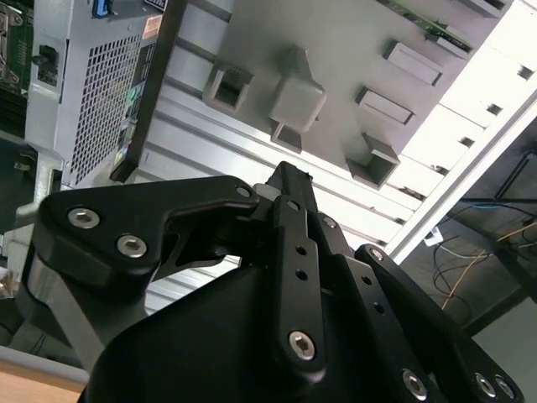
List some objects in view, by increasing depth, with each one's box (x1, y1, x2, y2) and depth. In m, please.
silver metal computer case: [25, 0, 162, 188]; 0.213 m
green circuit board: [377, 0, 472, 53]; 0.280 m
grey plastic panel: [384, 41, 443, 86]; 0.299 m
grey plastic panel: [217, 0, 498, 167]; 0.305 m
grey plastic panel: [357, 88, 414, 126]; 0.323 m
white plastic connector: [424, 227, 444, 247]; 1.391 m

